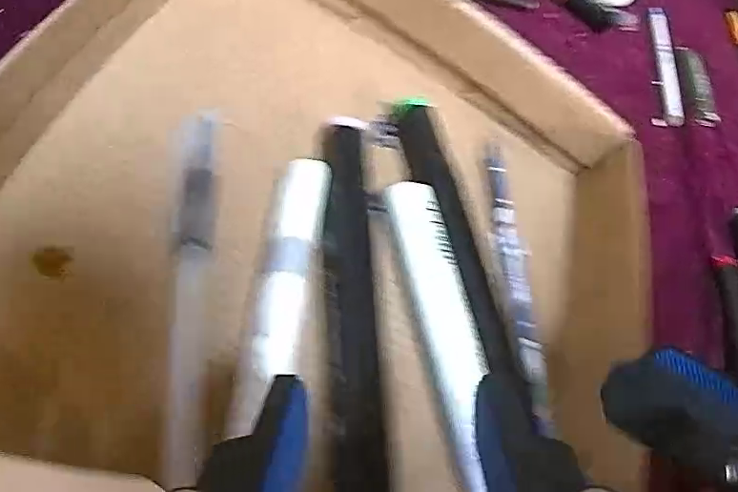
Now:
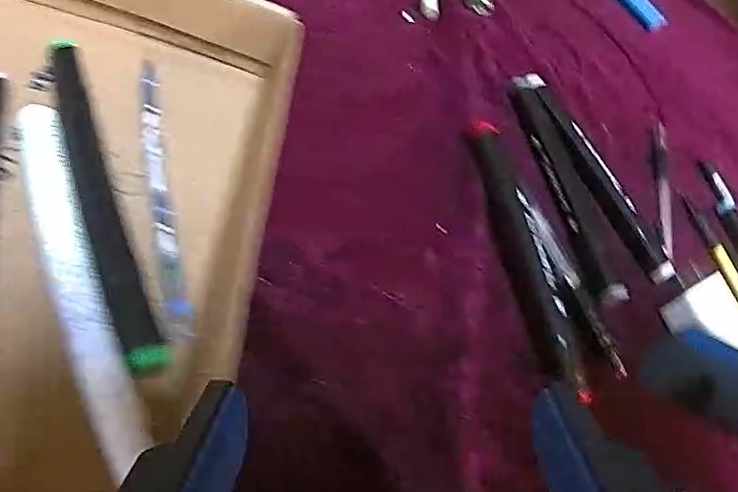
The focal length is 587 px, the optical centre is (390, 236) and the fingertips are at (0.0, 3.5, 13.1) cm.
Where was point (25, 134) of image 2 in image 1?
[395, 211]
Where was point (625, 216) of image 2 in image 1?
out of view
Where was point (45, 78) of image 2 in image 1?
[388, 135]
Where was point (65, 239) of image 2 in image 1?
[463, 354]
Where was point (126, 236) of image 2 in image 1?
[512, 355]
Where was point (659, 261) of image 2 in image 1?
out of view
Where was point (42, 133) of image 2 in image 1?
[418, 216]
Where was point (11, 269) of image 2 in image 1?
[395, 379]
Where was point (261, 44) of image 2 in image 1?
[586, 144]
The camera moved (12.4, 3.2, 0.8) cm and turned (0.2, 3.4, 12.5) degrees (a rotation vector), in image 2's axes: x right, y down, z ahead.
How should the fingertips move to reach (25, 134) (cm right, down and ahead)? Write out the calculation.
Same point in image 1: (395, 211)
Lens distortion: too large to triangulate
Depth ~ 18.1 cm
Right of the camera ~ -13.3 cm
Down from the camera ~ -3.7 cm
From the fingertips = (right, down, depth) - fingertips = (-13.3, -3.7, 18.1) - (0.0, 3.5, 13.1) = (-13.3, -7.2, 5.0) cm
If I closed now, would that point be between the fingertips? no
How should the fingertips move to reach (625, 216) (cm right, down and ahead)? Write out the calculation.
Same point in image 1: out of view, so can't triangulate
Depth ~ 31.8 cm
Right of the camera ~ 13.5 cm
Down from the camera ~ -1.1 cm
From the fingertips = (right, down, depth) - fingertips = (13.5, -1.1, 31.8) - (0.0, 3.5, 13.1) = (13.5, -4.6, 18.7) cm
If I closed now, would that point be between the fingertips? no
